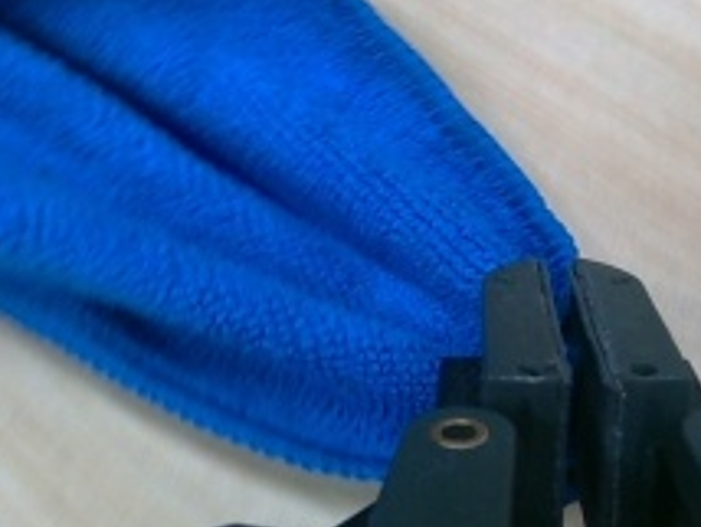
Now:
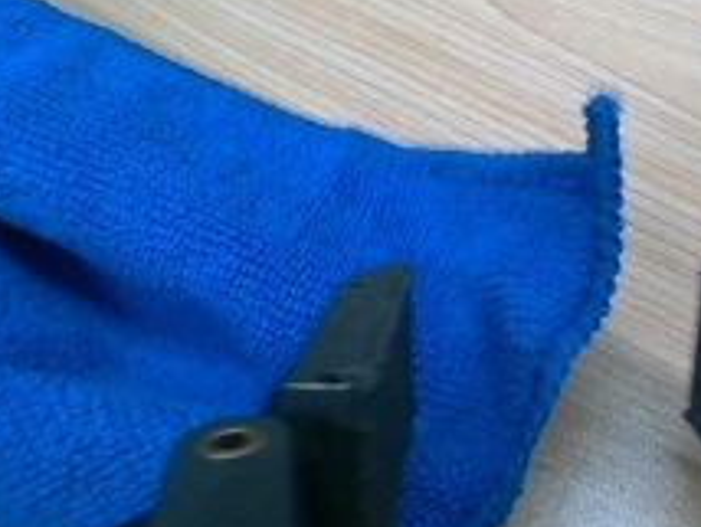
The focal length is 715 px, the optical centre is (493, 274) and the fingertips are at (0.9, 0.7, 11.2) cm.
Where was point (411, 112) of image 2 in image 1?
[473, 6]
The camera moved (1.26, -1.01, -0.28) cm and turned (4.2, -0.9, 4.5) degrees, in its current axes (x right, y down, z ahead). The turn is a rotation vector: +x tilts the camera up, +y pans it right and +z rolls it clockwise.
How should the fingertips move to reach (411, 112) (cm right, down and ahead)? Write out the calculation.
In image 1: (473, 6)
Lens distortion: small
Without the rotation = (473, 6) rotated by (-4.2, 0.9, -4.5) degrees = (466, 66)
Shift in x = 466 - 411 = 55 px
Pixels from centre = 466 - 493 = -27 px
Depth = (focal length × move right - pixels from centre × move ahead) / shift = (715 × 1.26 - (-27) × (-0.28)) / 55 = (900.9 - 7.56) / 55 = 893.34 / 55 = 16.2 cm
Right of the camera = (x - centre x) × depth / focal length = (411 - 493) × 16.2 / 715 = -1.9 cm
Down from the camera = (y - centre y) × depth / focal length = (112 - 274) × 16.2 / 715 = -3.7 cm
Offset = (right, down, depth) - fingertips = (-1.9, -3.7, 16.2) - (0.9, 0.7, 11.2) = (-2.8, -4.4, 5.0) cm
If I closed now, would that point be between the fingertips? no
